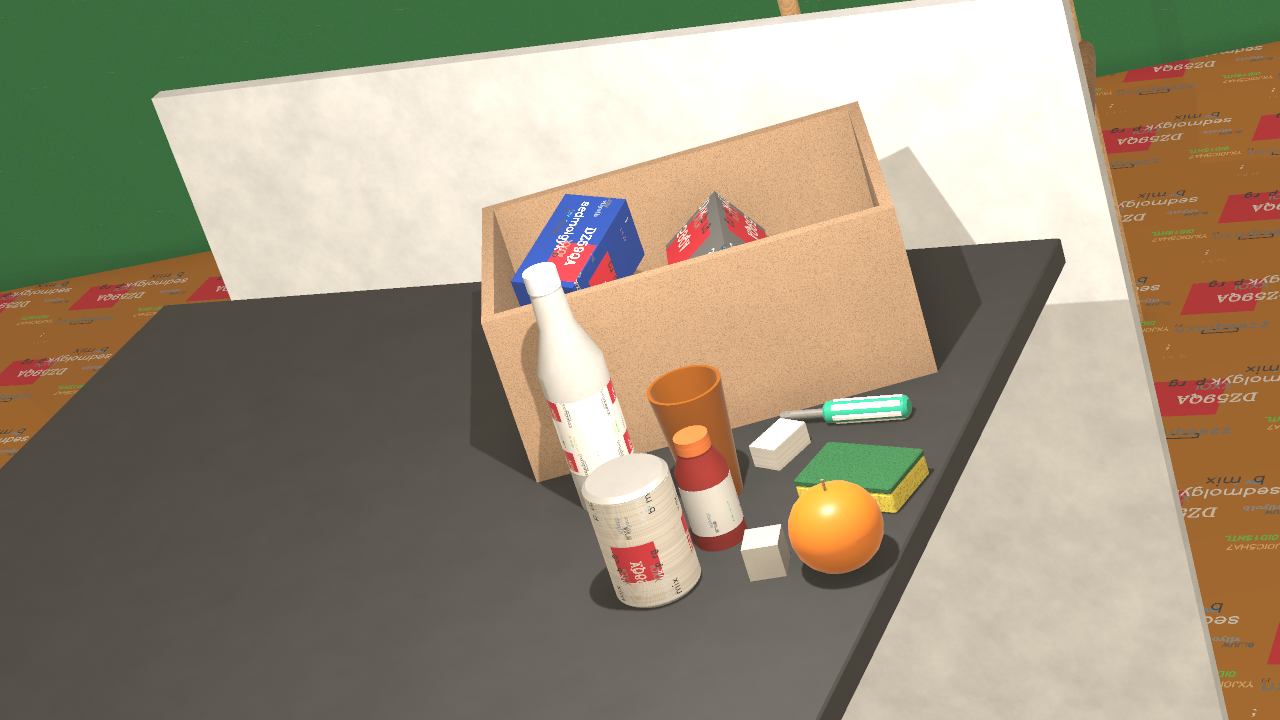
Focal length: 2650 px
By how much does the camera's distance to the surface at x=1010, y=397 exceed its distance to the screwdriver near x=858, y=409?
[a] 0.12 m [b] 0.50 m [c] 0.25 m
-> [b]
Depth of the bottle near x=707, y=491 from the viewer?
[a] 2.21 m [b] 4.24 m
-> [a]
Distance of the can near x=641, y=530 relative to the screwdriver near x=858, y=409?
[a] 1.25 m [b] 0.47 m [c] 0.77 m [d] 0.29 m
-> [d]
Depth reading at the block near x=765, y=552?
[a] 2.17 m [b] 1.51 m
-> [a]
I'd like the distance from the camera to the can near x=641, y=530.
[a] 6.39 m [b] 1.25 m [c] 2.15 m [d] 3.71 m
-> [c]
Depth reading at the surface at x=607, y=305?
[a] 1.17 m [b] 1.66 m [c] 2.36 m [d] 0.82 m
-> [c]
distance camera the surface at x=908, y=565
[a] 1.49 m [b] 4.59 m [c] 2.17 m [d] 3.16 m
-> [c]
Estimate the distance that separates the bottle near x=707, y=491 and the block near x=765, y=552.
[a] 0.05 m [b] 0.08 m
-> [b]
